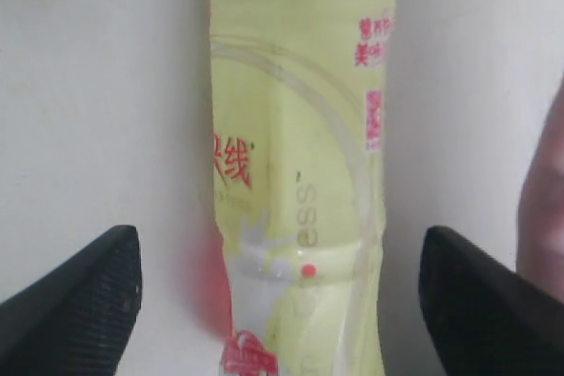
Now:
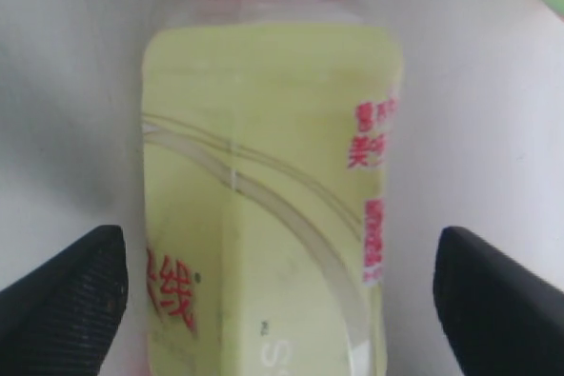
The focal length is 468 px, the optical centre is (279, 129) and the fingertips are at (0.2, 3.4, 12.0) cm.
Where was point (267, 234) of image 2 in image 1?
[299, 110]
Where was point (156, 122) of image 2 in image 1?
[221, 40]
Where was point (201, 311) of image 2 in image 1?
[255, 169]
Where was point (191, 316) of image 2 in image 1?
[247, 175]
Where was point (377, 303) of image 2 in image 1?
[376, 166]
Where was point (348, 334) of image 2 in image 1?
[355, 185]
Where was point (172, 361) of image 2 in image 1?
[234, 210]
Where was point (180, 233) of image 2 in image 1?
[239, 117]
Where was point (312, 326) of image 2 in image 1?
[330, 177]
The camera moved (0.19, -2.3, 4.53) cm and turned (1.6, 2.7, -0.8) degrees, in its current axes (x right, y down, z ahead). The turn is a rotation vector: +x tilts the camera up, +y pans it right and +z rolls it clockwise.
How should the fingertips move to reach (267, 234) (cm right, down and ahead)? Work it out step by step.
Match in image 1: (299, 110)
Lens distortion: small
Corrected for the turn = (299, 110) rotated by (-1.6, -2.7, 0.8) degrees = (277, 123)
Shift in y = 123 − 234 = -111 px
Pixels from centre = 123 − 129 = -6 px
Depth = (focal length × move down − pixels from centre × move ahead) ÷ shift = (468 × (-2.3) − (-6) × 4.53) ÷ (-111) = (-1076.4 − (-27.18)) ÷ (-111) = -1049.22 ÷ (-111) = 9.5 cm
Right of the camera = (x − centre x) × depth ÷ focal length = (267 − 279) × 9.5 ÷ 468 = -0.2 cm
Down from the camera = (y − centre y) × depth ÷ focal length = (234 − 129) × 9.5 ÷ 468 = 2.1 cm
Offset = (right, down, depth) − fingertips = (-0.2, 2.1, 9.5) − (0.2, 3.4, 12.0) = (-0.4, -1.3, -2.5) cm
Between the fingers? no
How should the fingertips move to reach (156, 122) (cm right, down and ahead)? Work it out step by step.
Match in image 1: (221, 40)
Lens distortion: small
Corrected for the turn = (221, 40) rotated by (-1.6, -2.7, 0.8) degrees = (200, 52)
Shift in y = 52 − 122 = -70 px
Pixels from centre = 52 − 129 = -77 px
Depth = (focal length × move down − pixels from centre × move ahead) ÷ shift = (468 × (-2.3) − (-77) × 4.53) ÷ (-70) = (-1076.4 − (-348.81)) ÷ (-70) = -727.59 ÷ (-70) = 10.4 cm
Right of the camera = (x − centre x) × depth ÷ focal length = (156 − 279) × 10.4 ÷ 468 = -2.7 cm
Down from the camera = (y − centre y) × depth ÷ focal length = (122 − 129) × 10.4 ÷ 468 = -0.2 cm
Offset = (right, down, depth) − fingertips = (-2.7, -0.2, 10.4) − (0.2, 3.4, 12.0) = (-2.9, -3.6, -1.6) cm
Between the fingers? no
